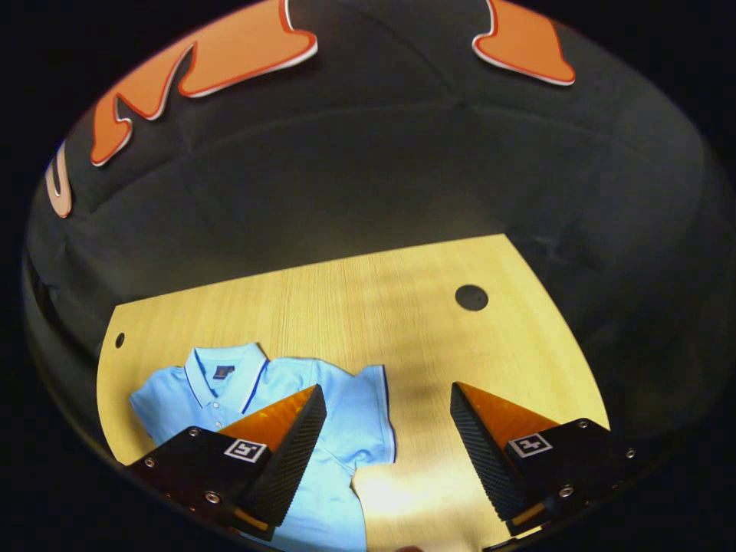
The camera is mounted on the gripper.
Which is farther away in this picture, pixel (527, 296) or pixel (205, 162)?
Pixel (527, 296).
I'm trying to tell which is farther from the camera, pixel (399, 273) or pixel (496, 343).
Pixel (399, 273).
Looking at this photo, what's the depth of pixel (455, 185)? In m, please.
0.325 m.
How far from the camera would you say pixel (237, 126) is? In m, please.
0.207 m.
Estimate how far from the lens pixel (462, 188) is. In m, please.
0.330 m.
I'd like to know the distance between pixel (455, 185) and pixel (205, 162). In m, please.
0.354 m.
